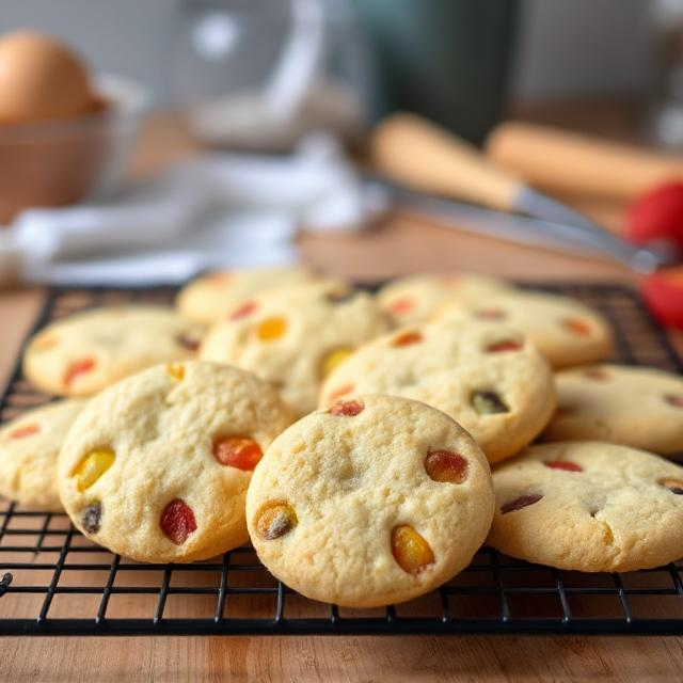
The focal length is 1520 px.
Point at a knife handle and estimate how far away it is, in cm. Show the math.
Location: (439, 163)
Edges: (372, 133), (514, 196)
Span in the image = sqrt((514 - 372)**2 + (196 - 133)**2) = 155 px
Actual span ~ 8.0 cm
Depth = focal length * actual span / span in the image = 1520 * 8.0 / 155 = 78.5 cm
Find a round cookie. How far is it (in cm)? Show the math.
Location: (370, 502)
Edges: (249, 525), (490, 478)
Span in the image = sqrt((490 - 249)**2 + (525 - 478)**2) = 246 px
Actual span ~ 6.6 cm
Depth = focal length * actual span / span in the image = 1520 * 6.6 / 246 = 40.8 cm
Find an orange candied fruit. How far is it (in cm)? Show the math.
Location: (411, 550)
Edges: (395, 526), (424, 569)
Span in the image = sqrt((424 - 395)**2 + (569 - 526)**2) = 52 px
Actual span ~ 1.4 cm
Depth = focal length * actual span / span in the image = 1520 * 1.4 / 52 = 40.9 cm
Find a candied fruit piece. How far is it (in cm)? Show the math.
Location: (177, 521)
Edges: (176, 498), (179, 544)
Span in the image = sqrt((179 - 176)**2 + (544 - 498)**2) = 46 px
Actual span ~ 1.3 cm
Depth = focal length * actual span / span in the image = 1520 * 1.3 / 46 = 43.0 cm
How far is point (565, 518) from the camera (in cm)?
42.3
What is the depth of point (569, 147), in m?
0.795
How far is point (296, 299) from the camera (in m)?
0.533
